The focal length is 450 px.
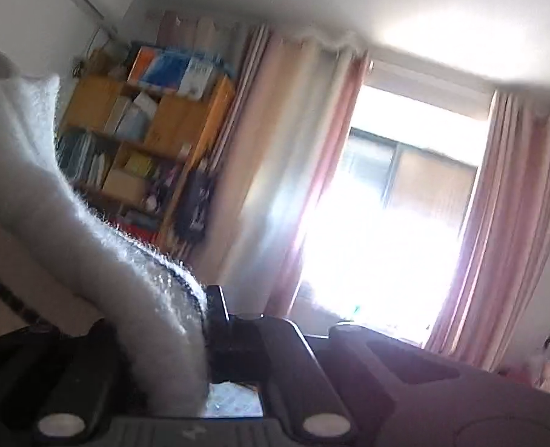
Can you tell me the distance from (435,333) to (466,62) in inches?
66.85

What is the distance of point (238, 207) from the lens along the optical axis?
2.793m

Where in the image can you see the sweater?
[37,215]

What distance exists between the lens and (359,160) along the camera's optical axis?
3203 mm

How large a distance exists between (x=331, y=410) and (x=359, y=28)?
300.6 cm

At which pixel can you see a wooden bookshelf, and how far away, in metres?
(132,144), 2.686 metres

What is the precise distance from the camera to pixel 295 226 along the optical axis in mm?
2799

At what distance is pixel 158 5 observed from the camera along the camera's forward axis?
10.614ft

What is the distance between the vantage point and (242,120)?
2909 millimetres

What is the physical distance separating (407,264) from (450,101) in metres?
1.145

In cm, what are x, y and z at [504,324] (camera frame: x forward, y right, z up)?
(246.2, 141.8, -62.8)

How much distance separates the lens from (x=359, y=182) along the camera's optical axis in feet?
10.422

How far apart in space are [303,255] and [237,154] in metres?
0.770

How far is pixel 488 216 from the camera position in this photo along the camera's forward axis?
8.631 feet

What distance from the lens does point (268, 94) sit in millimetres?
2934

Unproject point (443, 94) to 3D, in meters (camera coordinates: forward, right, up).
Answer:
(2.902, 1.200, 0.861)
